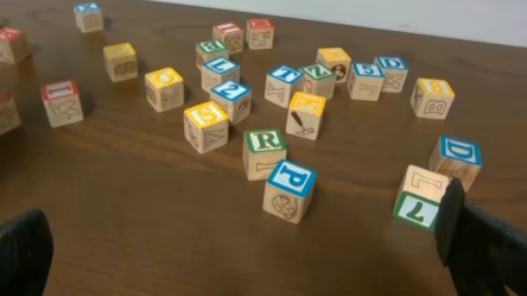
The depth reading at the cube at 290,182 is 10.9 in.
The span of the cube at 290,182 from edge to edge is 1.3 in.
